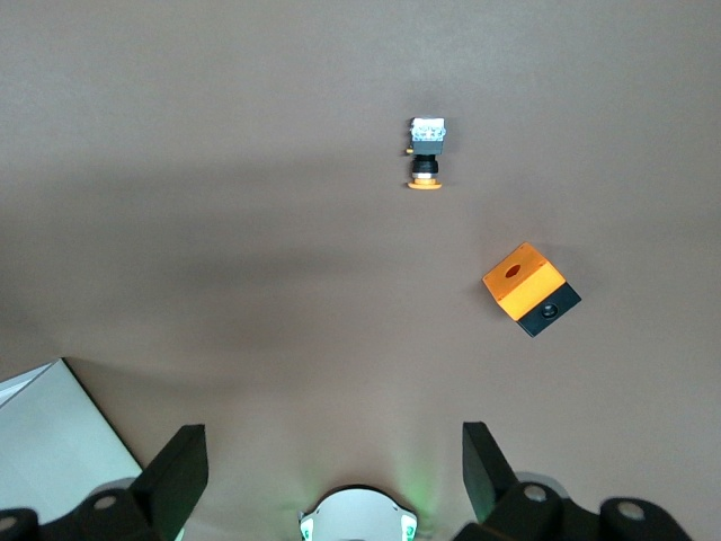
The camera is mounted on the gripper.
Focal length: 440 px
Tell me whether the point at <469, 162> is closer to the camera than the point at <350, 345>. Yes
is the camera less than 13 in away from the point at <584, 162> No
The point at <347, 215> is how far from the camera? 20.8 in
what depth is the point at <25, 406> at 20.7 in
